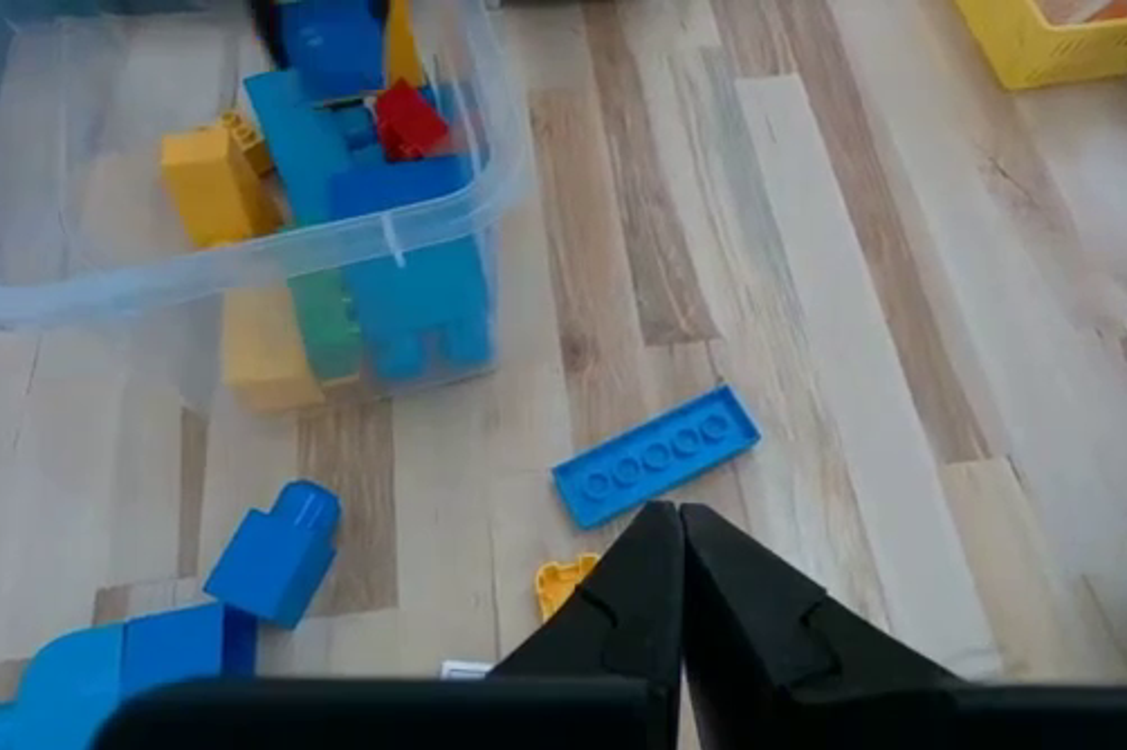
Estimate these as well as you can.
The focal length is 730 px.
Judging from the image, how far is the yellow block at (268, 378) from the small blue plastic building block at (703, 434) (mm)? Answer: It comes to 204 mm.
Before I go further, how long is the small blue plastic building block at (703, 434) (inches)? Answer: Estimated 3.8 in.
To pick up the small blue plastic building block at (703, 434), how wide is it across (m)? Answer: Best guess: 0.031 m.
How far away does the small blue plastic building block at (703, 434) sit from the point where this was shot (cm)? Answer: It's 35.2 cm away.
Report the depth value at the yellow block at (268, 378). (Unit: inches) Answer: 13.1 in, roughly.
